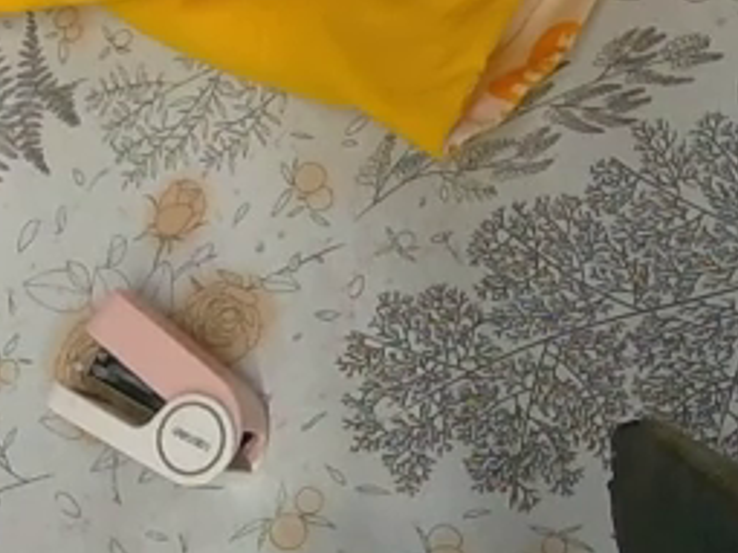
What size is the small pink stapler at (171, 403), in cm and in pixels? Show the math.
Real size ≈ 5.8 cm
Edges: (94, 355), (259, 458)
Size in pixels = √((259 − 94)² + (458 − 355)²) = 195 px
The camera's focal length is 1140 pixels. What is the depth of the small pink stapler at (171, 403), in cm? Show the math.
Distance from the camera = focal length × real size / size in pixels = 1140 × 5.8 / 195 = 33.9 cm
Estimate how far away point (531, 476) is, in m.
0.31
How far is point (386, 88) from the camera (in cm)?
29.8
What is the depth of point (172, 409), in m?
0.32
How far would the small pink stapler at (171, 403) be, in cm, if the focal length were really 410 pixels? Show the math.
Distance from the camera = focal length × real size / size in pixels = 410 × 5.8 / 195 = 12.2 cm
